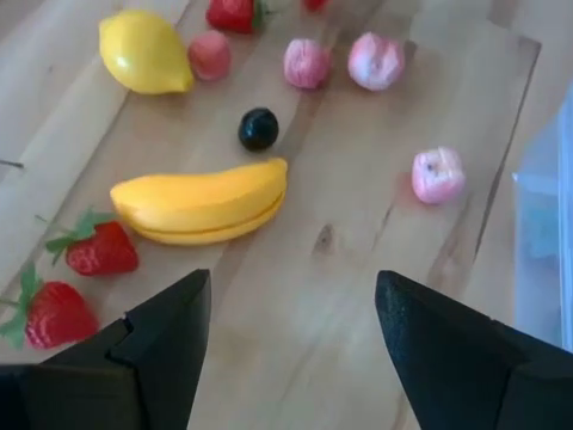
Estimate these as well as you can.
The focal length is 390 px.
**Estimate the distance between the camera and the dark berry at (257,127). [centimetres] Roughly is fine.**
Approx. 22 centimeters.

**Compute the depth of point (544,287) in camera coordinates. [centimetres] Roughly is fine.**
Approx. 23 centimeters.

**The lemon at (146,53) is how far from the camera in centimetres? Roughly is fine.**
Approx. 20 centimeters.

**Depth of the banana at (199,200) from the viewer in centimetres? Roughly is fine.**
Approx. 19 centimeters.

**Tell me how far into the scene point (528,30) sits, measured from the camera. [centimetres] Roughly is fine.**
Approx. 28 centimeters.

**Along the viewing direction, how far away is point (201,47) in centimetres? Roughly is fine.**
Approx. 23 centimeters.

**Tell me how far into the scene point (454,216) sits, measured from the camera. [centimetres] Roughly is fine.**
Approx. 24 centimeters.

